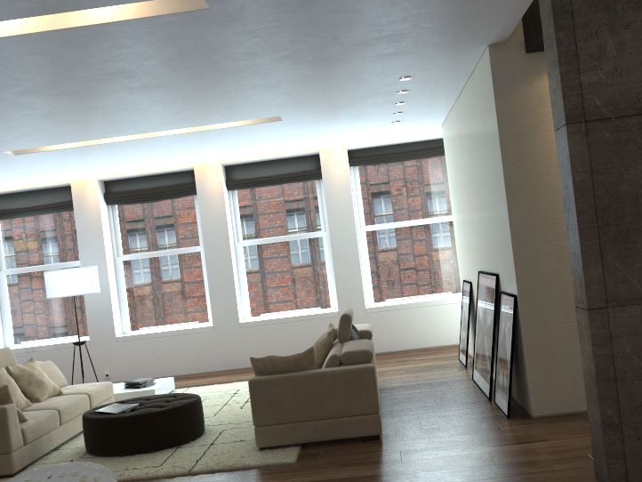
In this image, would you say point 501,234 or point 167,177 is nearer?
point 501,234

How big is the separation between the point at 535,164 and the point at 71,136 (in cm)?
462

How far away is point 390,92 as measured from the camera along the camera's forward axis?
25.3 ft

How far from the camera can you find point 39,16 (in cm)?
471

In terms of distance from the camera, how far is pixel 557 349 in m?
6.25

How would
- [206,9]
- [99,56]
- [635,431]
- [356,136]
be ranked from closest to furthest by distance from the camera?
[635,431] < [206,9] < [99,56] < [356,136]

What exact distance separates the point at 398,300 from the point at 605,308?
7439 mm

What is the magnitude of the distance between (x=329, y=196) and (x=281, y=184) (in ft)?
2.68

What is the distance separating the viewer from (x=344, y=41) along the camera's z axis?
225 inches

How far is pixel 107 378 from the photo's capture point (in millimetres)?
11554

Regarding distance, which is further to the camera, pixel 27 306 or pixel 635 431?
pixel 27 306

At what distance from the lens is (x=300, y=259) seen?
1174cm

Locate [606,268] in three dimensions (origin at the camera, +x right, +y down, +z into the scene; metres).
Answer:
(1.54, 0.15, 4.23)

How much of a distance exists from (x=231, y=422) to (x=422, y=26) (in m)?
4.04

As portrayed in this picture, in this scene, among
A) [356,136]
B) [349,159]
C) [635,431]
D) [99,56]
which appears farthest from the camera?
[349,159]

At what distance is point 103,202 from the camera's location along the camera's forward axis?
38.6 feet

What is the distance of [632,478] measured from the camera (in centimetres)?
421

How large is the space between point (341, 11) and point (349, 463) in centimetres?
307

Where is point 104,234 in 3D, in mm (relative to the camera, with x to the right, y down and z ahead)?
(-3181, -96, 11619)

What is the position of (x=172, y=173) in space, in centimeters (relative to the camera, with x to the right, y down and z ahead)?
(-221, -100, 1182)

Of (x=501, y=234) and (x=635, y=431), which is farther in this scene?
(x=501, y=234)

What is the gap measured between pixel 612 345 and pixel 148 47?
11.3ft

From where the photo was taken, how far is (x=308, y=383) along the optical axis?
614cm
